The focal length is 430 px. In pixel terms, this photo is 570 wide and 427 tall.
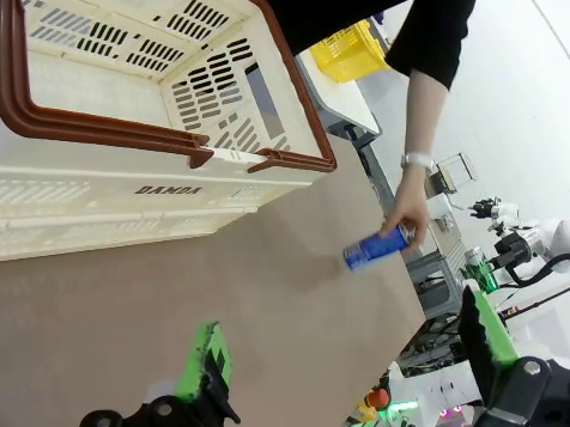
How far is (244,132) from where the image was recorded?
545 mm

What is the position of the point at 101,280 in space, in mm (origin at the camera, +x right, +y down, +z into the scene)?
(-184, 67, 405)

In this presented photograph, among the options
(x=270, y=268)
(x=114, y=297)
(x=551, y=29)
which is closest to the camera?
(x=114, y=297)

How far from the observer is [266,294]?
0.63 m

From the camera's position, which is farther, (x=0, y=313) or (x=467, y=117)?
(x=467, y=117)

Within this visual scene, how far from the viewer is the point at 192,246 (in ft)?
1.78

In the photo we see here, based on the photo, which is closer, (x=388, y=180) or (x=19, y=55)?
(x=19, y=55)

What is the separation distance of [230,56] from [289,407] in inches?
18.92

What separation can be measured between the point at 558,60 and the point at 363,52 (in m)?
3.43

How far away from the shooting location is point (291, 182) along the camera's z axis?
0.47 meters

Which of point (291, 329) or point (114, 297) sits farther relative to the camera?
point (291, 329)

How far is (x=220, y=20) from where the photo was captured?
52.7 centimetres

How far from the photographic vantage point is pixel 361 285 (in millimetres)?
926

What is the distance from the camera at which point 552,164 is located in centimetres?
385.4

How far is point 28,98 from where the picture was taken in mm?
173

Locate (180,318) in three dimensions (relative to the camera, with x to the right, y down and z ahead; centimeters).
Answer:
(-12.0, 11.9, 47.4)

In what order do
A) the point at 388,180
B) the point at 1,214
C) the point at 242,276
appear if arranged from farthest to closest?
the point at 388,180
the point at 242,276
the point at 1,214

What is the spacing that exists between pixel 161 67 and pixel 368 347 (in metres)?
0.63

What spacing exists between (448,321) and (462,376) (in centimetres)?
198.5

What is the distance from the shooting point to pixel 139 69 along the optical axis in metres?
0.56

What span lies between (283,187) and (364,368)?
467 mm

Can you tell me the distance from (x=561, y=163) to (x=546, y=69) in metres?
0.99

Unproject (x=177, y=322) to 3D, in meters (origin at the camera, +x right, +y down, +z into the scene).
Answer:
(-0.121, 0.122, 0.468)
